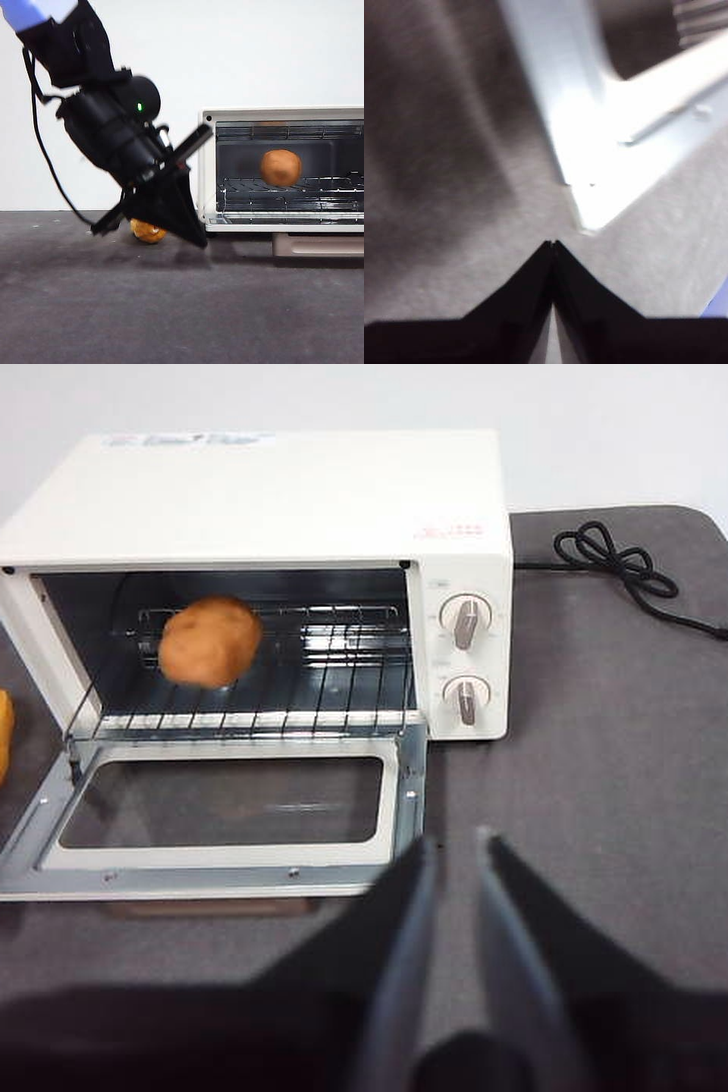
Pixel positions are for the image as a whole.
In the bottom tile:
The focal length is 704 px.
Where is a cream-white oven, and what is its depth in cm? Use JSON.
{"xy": [264, 489], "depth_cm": 52.7}
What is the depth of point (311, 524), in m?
0.49
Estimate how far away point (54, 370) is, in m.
0.76
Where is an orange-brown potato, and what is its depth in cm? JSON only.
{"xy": [209, 641], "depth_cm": 51.2}
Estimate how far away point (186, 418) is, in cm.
80.7
